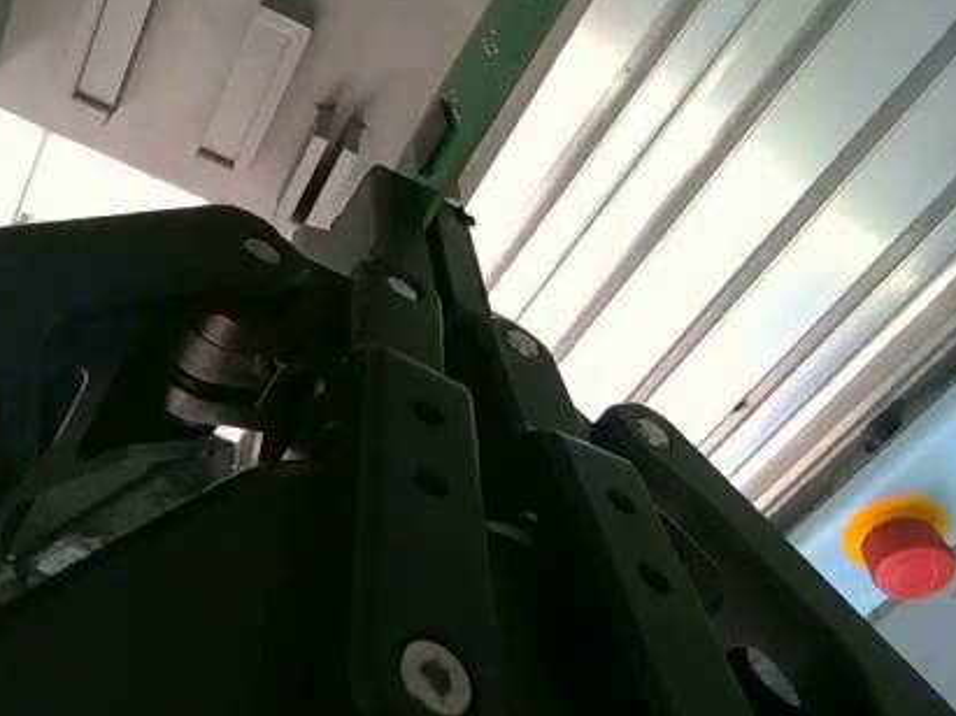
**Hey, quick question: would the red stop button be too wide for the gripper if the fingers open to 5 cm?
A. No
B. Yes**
A

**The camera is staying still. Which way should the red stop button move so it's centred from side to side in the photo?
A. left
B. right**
A

